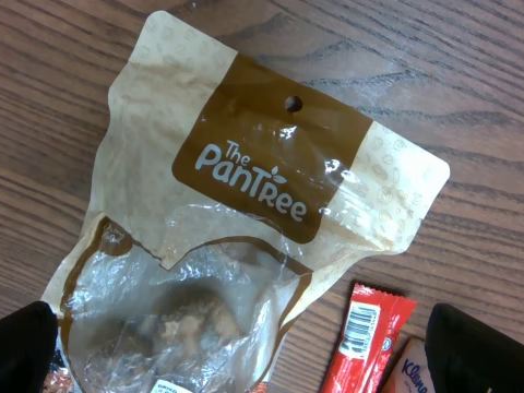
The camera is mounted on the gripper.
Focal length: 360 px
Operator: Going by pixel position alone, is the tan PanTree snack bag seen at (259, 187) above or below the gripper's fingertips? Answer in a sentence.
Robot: In the picture, the tan PanTree snack bag seen at (259, 187) is above the gripper's fingertips.
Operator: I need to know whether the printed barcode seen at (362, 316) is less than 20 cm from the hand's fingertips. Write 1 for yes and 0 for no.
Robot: 1
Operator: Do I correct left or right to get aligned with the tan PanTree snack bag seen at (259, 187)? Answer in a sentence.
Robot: Relative to the gripper, the tan PanTree snack bag seen at (259, 187) is on the right.
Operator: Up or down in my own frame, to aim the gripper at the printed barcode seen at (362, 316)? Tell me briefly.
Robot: Shift down.
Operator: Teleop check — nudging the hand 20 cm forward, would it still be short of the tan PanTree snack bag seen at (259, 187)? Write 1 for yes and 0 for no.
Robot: 0
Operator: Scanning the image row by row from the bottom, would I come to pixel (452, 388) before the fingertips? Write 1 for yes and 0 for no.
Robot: 1.
